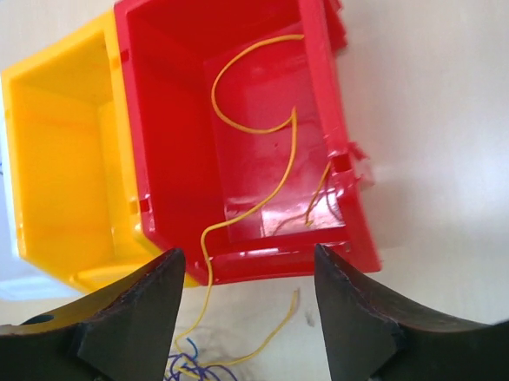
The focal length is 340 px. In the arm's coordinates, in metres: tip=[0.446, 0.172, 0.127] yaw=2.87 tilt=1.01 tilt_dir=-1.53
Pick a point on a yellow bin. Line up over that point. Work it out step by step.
Yellow bin: at (74, 187)
Where the gripper would land: (292, 249)
Offset right in the image ≈ -0.192 m
Offset up in the image ≈ 0.049 m
Image right, in the arm's axes = (cos(yaw), sin(yaw)) = (cos(2.87), sin(2.87)) = (-0.963, 0.268)
Image up, in the arm's axes = (-sin(yaw), cos(yaw)) = (-0.268, -0.963)
Move = offset right * image right + offset up * image up = -0.192 * (-0.963, 0.268) + 0.049 * (-0.268, -0.963) = (0.172, -0.099) m
Target = tip + move = (0.446, 0.172) + (0.172, -0.099) = (0.618, 0.073) m
Length of the move = sqrt(0.172^2 + (-0.099)^2) = 0.198 m
Already lined up (within 0.02 m)? 0.198 >= 0.02, so no
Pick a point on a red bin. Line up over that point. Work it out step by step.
Red bin: at (205, 171)
Where the gripper would land: (292, 249)
Offset right in the image ≈ -0.071 m
Offset up in the image ≈ 0.053 m
Image right, in the arm's axes = (cos(yaw), sin(yaw)) = (cos(2.87), sin(2.87)) = (-0.963, 0.268)
Image up, in the arm's axes = (-sin(yaw), cos(yaw)) = (-0.268, -0.963)
Move = offset right * image right + offset up * image up = -0.071 * (-0.963, 0.268) + 0.053 * (-0.268, -0.963) = (0.054, -0.070) m
Target = tip + move = (0.446, 0.172) + (0.054, -0.070) = (0.500, 0.102) m
Length of the move = sqrt(0.054^2 + (-0.070)^2) = 0.088 m
Already lined up (within 0.02 m)? 0.088 >= 0.02, so no
